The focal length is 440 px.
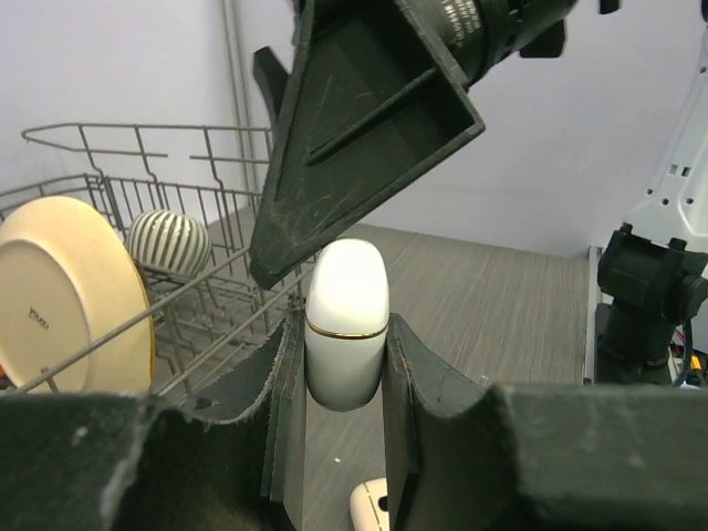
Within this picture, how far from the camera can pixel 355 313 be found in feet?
0.358

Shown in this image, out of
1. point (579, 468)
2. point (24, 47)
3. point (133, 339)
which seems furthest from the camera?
point (24, 47)

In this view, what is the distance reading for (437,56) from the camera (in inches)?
5.06

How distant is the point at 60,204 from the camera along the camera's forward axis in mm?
327

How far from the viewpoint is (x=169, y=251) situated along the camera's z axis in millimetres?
517

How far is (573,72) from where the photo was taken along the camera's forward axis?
25.46 inches

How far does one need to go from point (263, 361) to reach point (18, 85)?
27.91 inches

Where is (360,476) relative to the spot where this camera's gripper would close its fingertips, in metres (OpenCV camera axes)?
(0.007, 0.156, 0.212)

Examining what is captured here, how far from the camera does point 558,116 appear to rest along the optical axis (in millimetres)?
680

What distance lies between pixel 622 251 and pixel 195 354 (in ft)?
1.535

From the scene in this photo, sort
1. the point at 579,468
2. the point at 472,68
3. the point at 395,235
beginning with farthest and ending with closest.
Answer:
the point at 395,235 > the point at 472,68 > the point at 579,468

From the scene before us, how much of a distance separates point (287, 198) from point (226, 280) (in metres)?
0.545

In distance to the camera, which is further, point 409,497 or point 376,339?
point 376,339

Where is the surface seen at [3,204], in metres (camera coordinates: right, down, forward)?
(-0.489, -0.089, 0.597)

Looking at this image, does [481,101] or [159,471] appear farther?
[481,101]

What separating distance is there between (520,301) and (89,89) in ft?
2.363

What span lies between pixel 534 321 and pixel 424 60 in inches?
19.52

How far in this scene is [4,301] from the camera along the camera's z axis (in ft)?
1.143

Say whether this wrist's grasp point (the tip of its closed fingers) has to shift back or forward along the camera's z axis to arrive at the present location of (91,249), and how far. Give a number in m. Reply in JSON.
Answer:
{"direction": "forward", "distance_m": 0.159}

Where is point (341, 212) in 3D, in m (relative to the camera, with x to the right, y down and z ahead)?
(-0.004, -0.017, 0.132)

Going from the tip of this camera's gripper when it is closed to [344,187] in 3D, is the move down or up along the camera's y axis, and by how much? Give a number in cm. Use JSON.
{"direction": "up", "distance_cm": 4.3}

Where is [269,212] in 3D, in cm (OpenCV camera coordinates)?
(-2.5, -1.6, 12.9)

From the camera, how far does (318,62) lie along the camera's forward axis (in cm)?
13.4

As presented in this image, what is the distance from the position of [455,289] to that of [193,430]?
616 millimetres

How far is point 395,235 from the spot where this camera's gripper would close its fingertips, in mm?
685

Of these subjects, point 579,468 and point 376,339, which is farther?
point 376,339

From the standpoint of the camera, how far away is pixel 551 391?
0.035m
